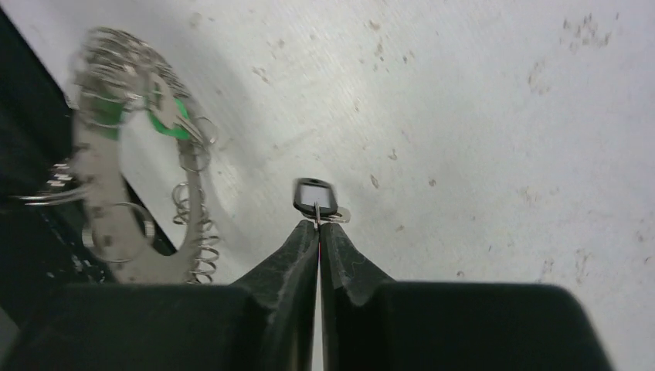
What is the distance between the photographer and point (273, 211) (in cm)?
25.6

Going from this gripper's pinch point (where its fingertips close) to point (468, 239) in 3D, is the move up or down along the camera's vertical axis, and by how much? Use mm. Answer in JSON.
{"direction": "down", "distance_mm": 25}

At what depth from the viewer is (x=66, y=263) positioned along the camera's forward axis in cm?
25.3

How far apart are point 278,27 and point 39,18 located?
167mm

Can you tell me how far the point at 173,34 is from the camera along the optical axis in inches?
9.35

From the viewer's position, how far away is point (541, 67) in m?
0.250

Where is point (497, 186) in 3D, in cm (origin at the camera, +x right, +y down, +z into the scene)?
(13.4, 0.1, 26.0)

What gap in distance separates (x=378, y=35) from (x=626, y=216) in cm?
24.5

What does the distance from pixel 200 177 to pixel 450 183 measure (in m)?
0.190

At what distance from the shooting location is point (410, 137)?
0.253 metres

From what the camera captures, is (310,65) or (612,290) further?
(612,290)

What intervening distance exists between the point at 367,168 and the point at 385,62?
0.078 meters

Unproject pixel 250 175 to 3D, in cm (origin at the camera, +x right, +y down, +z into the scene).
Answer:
(-5.6, -0.7, 25.2)

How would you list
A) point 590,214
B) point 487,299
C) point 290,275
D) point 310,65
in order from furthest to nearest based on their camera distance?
point 590,214 > point 310,65 > point 290,275 > point 487,299

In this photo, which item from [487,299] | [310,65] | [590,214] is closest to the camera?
[487,299]

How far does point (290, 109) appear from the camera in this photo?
24.7cm

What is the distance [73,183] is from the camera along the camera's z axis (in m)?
0.118

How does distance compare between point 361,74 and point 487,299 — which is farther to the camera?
point 361,74

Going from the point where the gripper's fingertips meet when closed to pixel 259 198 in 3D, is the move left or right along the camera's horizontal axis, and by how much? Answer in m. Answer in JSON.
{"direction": "left", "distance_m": 0.046}

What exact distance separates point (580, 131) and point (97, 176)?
0.314m

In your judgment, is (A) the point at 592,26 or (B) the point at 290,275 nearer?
(B) the point at 290,275

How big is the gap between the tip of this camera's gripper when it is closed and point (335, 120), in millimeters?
120

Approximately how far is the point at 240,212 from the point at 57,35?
0.180 meters

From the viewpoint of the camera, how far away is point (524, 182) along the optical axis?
260 millimetres

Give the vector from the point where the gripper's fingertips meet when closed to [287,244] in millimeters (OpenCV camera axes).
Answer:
(-9, 1, -40)

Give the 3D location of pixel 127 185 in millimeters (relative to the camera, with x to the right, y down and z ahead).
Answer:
(-149, 1, 251)

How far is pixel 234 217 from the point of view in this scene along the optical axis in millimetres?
255
